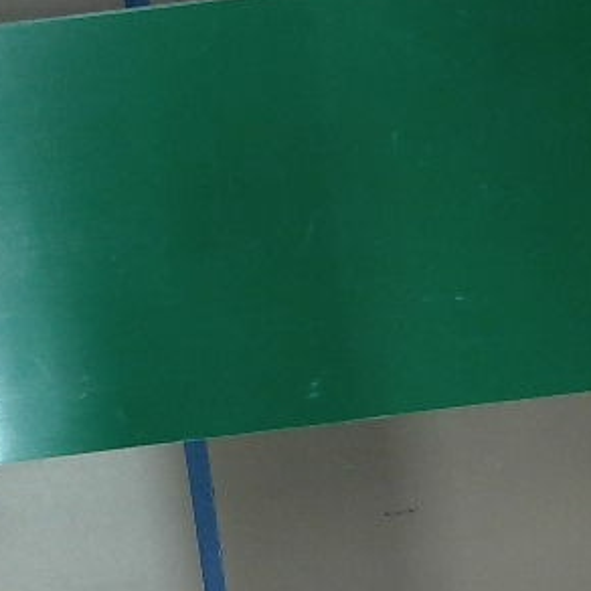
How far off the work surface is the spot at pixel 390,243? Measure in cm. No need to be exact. 6 cm.
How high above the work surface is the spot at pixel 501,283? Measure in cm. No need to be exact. 6 cm.
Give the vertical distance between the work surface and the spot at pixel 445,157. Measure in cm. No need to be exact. 6 cm.
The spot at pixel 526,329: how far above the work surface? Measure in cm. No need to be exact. 6 cm.
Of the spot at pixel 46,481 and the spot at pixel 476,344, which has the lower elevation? The spot at pixel 46,481.
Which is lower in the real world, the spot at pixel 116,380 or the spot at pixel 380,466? The spot at pixel 380,466.
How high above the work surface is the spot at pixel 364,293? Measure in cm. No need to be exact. 6 cm.
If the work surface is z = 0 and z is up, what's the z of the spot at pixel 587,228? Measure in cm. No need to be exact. 6 cm.
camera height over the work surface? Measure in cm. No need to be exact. 39 cm.
